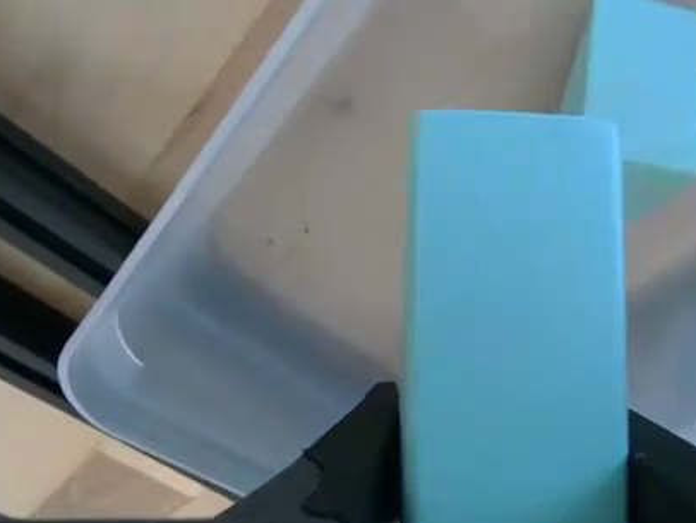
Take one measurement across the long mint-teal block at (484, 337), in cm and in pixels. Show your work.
Physical size ≈ 3.0 cm
Edge pixels: (407, 337), (624, 337)
Apparent size = 624 - 407 = 217 px
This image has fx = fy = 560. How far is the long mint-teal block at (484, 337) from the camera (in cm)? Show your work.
Distance from the camera = focal length * physical size / apparent size = 560 * 3.0 / 217 = 7.7 cm
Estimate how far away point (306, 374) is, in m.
0.195
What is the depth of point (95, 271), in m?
0.164
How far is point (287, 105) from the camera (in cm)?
14.9
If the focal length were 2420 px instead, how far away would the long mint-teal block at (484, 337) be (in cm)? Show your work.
Distance from the camera = focal length * physical size / apparent size = 2420 * 3.0 / 217 = 33.5 cm
